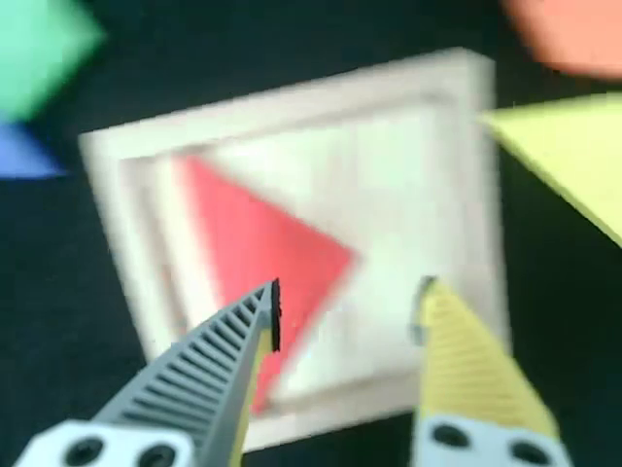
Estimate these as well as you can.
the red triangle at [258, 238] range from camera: 148 mm
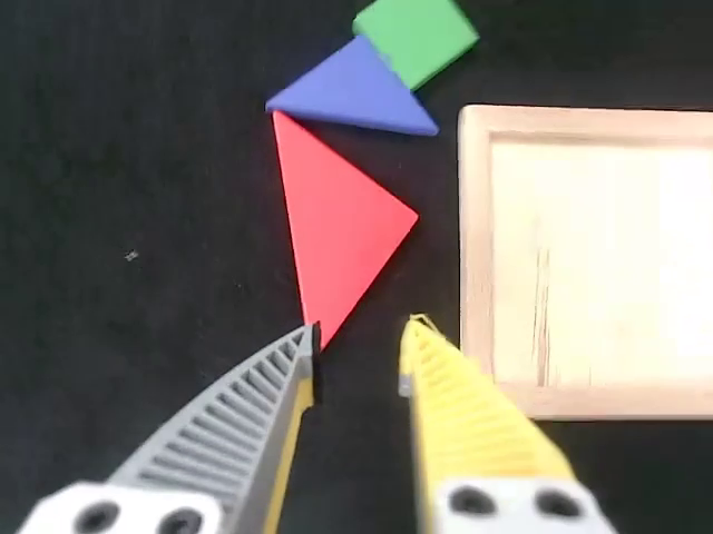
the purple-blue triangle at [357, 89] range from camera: 194 mm
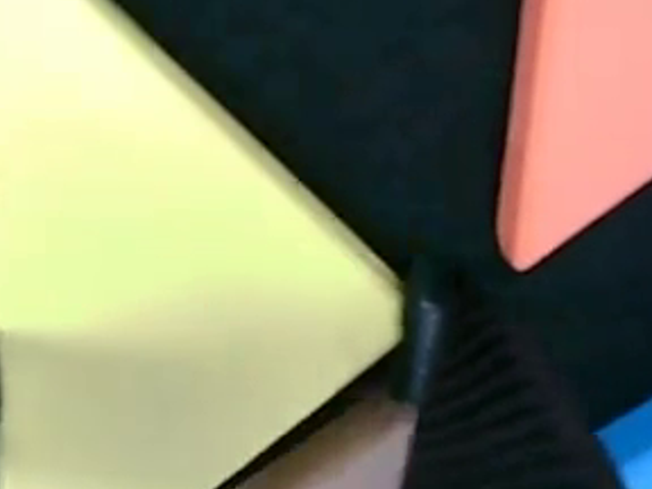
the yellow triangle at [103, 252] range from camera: 104 mm
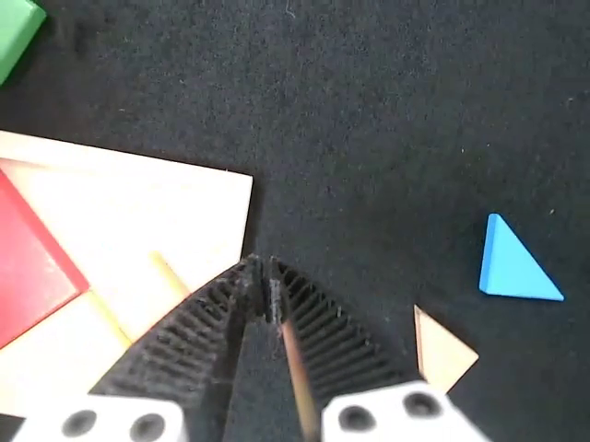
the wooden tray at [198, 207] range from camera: 179 mm
